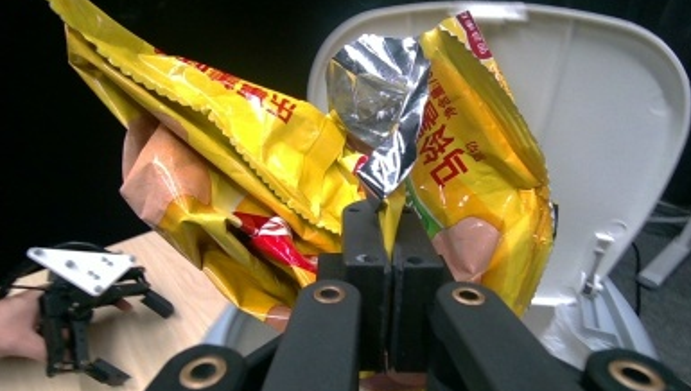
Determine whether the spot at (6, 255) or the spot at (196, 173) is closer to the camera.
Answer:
the spot at (196, 173)
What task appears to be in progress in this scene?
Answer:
The gripper appears to be handling a piece of yellow food packaging, possibly to discard it.
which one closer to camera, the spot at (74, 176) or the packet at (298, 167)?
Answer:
the packet at (298, 167)
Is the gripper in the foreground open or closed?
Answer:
The gripper is closed.
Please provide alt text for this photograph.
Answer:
A black robotic gripper and crumpled yellow packaging with red lettering are seen in front of a white plastic object.
